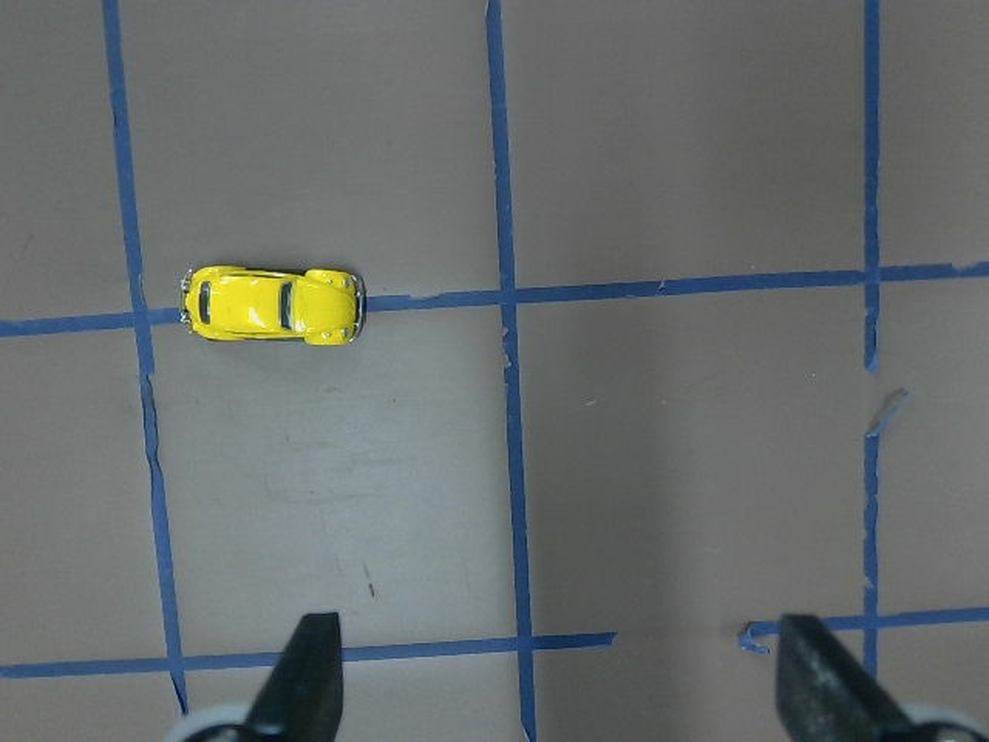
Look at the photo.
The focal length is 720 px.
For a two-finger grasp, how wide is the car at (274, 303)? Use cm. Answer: 4.1
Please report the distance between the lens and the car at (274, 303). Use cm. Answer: 43.8
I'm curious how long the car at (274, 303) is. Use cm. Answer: 11.2
